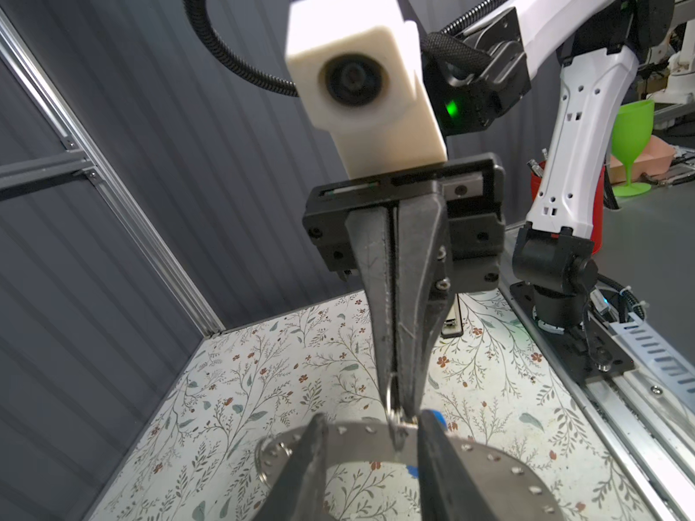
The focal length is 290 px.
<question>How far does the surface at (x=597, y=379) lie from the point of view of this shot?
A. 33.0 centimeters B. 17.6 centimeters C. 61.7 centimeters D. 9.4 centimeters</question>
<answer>A</answer>
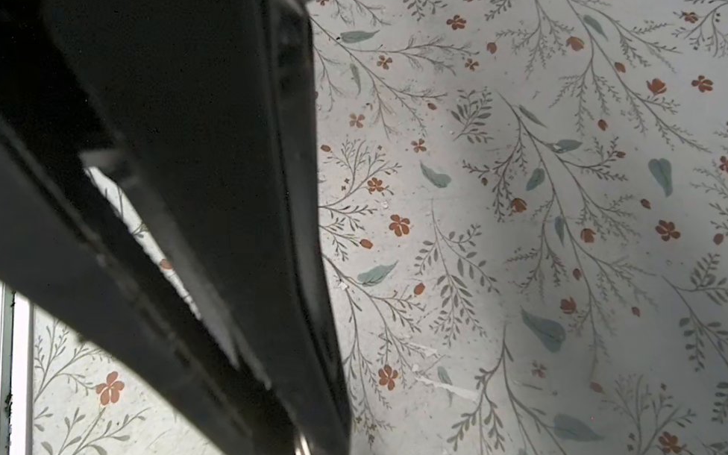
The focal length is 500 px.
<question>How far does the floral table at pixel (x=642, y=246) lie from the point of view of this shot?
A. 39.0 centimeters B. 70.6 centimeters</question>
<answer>A</answer>
